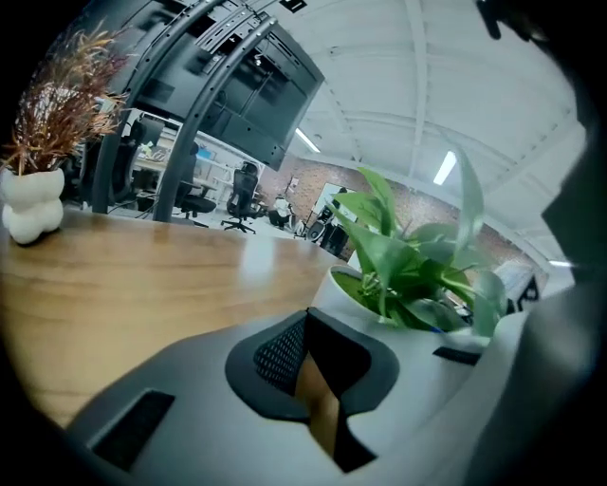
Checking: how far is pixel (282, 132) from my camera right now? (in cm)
59.3 centimetres
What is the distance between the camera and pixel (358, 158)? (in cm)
345.2 centimetres
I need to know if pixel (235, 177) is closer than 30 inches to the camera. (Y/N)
N
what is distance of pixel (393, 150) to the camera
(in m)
2.501 metres
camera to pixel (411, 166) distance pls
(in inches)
100.5 inches
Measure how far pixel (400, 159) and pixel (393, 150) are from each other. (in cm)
32.3 centimetres
